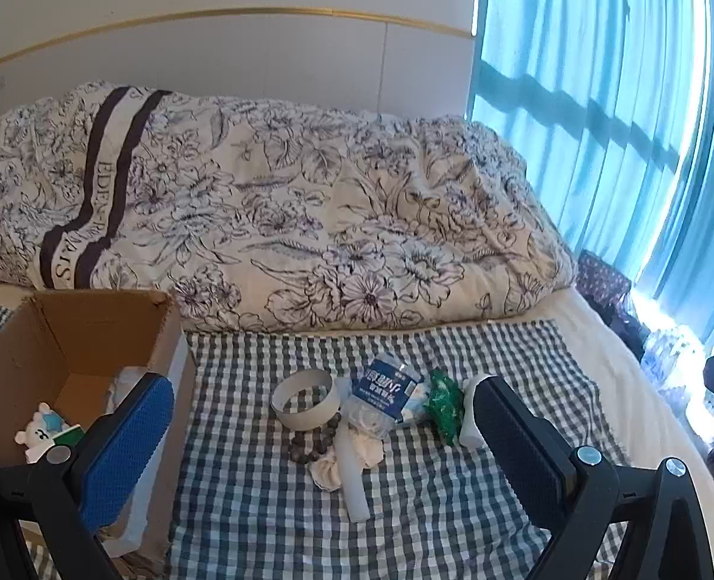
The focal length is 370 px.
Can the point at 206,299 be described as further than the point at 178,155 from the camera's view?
No

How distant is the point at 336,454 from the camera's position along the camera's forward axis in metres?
0.375

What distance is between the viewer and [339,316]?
550 millimetres

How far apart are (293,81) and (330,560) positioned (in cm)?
124.8

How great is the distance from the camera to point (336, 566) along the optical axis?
0.282m

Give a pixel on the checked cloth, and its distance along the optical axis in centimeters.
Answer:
[396,548], 29.5 centimeters

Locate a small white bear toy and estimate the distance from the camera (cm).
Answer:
(39, 428), 28.2 cm

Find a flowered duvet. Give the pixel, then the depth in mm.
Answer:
(248, 211), 668 mm

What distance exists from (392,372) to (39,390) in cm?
45.3

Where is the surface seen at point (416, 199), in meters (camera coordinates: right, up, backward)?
(0.115, 0.171, -0.676)

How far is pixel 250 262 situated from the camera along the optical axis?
1.819 feet

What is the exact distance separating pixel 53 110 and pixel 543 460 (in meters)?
1.089

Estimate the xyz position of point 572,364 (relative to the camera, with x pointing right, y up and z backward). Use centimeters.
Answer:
(35.8, -12.5, -52.2)

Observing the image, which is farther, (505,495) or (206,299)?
(206,299)

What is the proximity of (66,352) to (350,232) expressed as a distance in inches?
19.80

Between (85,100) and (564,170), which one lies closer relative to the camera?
(85,100)

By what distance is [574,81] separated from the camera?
118.6 centimetres

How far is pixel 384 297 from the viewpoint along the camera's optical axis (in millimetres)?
562

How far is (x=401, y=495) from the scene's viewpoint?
35.0 cm

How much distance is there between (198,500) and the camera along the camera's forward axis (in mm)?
312
